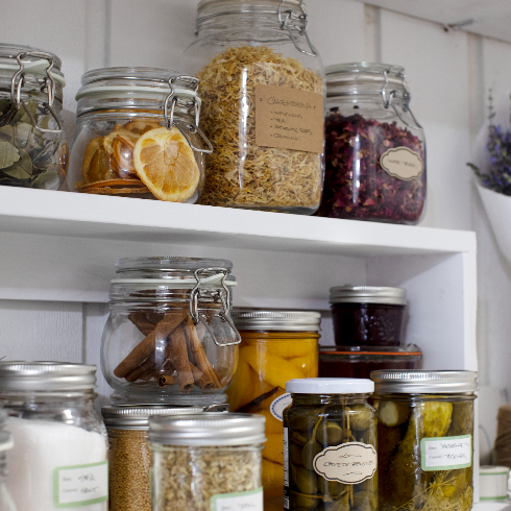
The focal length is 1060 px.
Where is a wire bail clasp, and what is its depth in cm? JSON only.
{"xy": [45, 87], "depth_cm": 83.4}
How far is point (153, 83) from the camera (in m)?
0.87
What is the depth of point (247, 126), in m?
0.91
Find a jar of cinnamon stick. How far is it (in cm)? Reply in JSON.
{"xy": [170, 332], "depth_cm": 84.6}
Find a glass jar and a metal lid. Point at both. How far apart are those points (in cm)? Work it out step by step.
Glass jar: at (372, 146), depth ~ 99.1 cm
Metal lid: at (208, 430), depth ~ 74.4 cm
Gap in the image plane ~ 26.7 cm
Depth gap = 99.1 - 74.4 = 24.7 cm
Distance = sqrt(gap in the image plane**2 + depth gap**2) = sqrt(26.7**2 + 24.7**2) = 36.4 cm
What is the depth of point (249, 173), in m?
0.90
